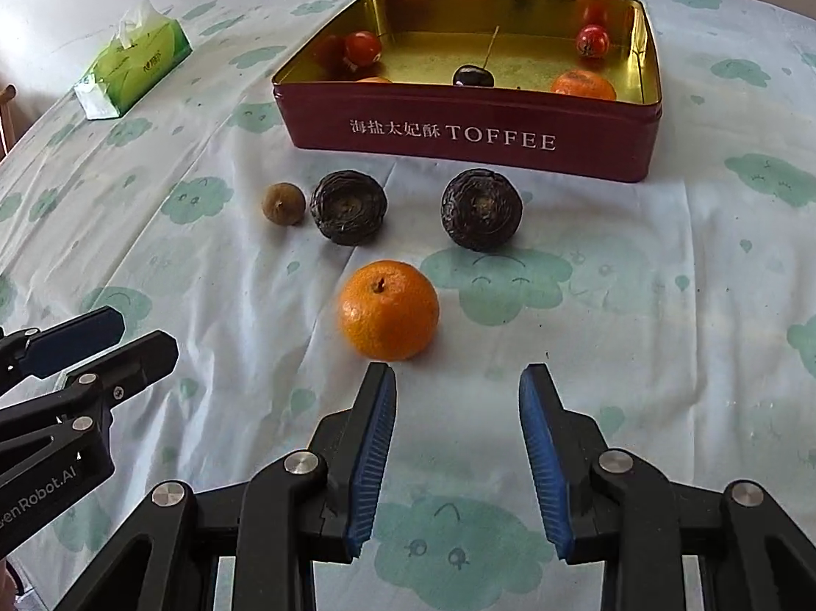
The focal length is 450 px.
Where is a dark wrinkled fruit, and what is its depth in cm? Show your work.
Position in the image: (481, 202)
Edges: (481, 169), (481, 251)
Apparent size = 251 − 169 = 82 px
Physical size ≈ 3.9 cm
Distance from the camera = focal length × physical size ÷ apparent size = 450 × 3.9 ÷ 82 = 21.4 cm
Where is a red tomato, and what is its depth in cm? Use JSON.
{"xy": [591, 39], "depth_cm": 31.0}
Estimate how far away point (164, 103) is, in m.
0.375
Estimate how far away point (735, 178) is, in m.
0.236
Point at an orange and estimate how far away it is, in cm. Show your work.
Position in the image: (387, 308)
Edges: (338, 310), (439, 310)
Apparent size = 439 − 338 = 101 px
Physical size ≈ 4.0 cm
Distance from the camera = focal length × physical size ÷ apparent size = 450 × 4.0 ÷ 101 = 17.8 cm
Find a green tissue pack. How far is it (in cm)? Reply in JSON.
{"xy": [150, 42], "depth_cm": 38.7}
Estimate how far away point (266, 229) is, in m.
0.242
